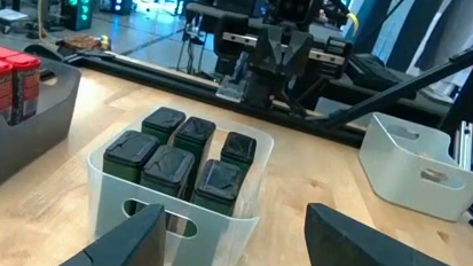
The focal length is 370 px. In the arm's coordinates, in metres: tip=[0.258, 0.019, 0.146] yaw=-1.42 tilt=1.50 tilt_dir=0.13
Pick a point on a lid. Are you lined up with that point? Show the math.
Lid: pixel (129, 151)
Spot straight below the gripper: below the picture
Gap right in the picture ≈ -0.050 m
Gap up in the picture ≈ 0.178 m
Picture right, in the arm's axes = (cos(yaw), sin(yaw)) = (cos(-1.42), sin(-1.42)) = (0.150, -0.989)
Picture up, in the arm's axes = (-sin(yaw), cos(yaw)) = (0.989, 0.150)
Move = gap right * picture right + gap up * picture up = -0.050 * (0.150, -0.989) + 0.178 * (0.989, 0.150) = (0.169, 0.076) m
Target = tip + move = (0.258, 0.019) + (0.169, 0.076) = (0.427, 0.095) m
Distance to move = sqrt(0.169^2 + 0.076^2) = 0.185 m
Lined up (within 0.02 m)? 0.185 >= 0.02, so no
